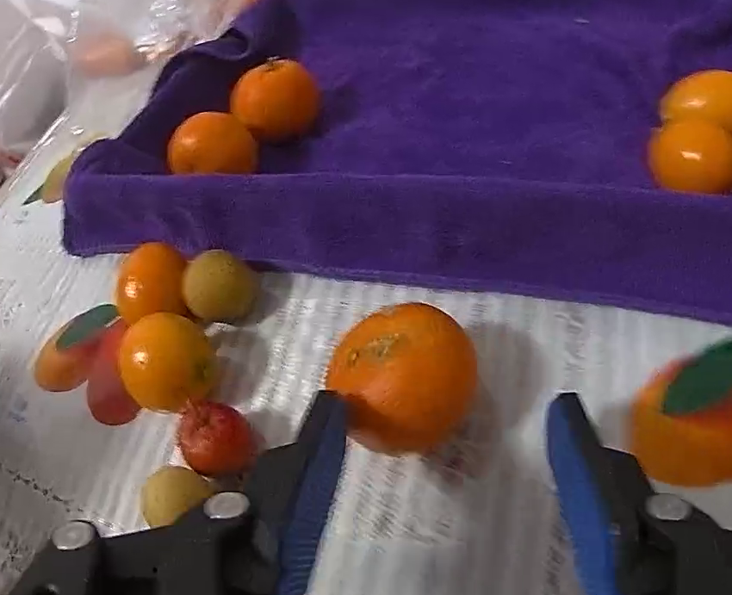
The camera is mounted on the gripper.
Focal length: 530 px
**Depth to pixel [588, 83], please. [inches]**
8.4 in

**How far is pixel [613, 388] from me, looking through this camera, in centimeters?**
13.7 cm

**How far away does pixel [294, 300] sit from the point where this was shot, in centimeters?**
19.2 cm

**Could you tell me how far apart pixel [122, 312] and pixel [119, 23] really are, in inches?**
12.3 in

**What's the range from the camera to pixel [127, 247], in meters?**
0.237 m

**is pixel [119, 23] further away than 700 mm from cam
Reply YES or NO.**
NO

